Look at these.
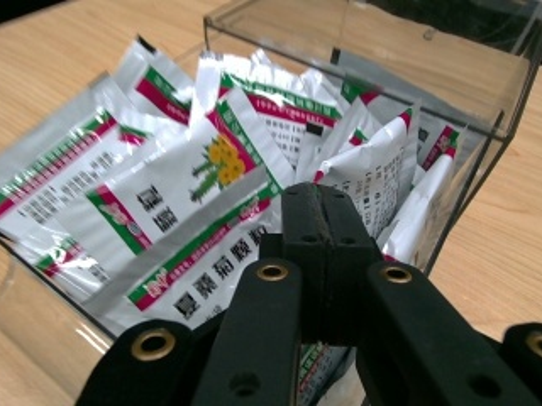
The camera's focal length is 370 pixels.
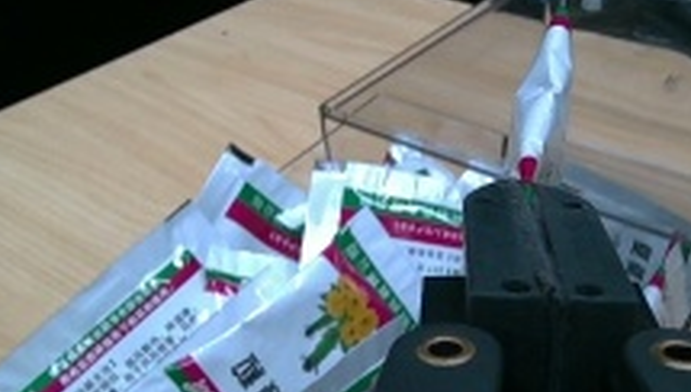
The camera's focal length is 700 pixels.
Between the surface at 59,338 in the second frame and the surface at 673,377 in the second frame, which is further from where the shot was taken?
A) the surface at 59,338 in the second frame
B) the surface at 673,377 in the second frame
A
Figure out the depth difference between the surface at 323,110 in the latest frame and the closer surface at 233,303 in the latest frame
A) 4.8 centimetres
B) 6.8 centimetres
B
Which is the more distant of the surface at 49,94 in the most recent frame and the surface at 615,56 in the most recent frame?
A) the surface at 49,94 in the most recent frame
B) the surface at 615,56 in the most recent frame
A
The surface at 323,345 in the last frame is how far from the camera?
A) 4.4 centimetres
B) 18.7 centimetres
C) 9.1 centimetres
B
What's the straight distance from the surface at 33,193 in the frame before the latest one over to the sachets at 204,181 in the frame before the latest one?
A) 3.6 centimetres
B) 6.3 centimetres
B
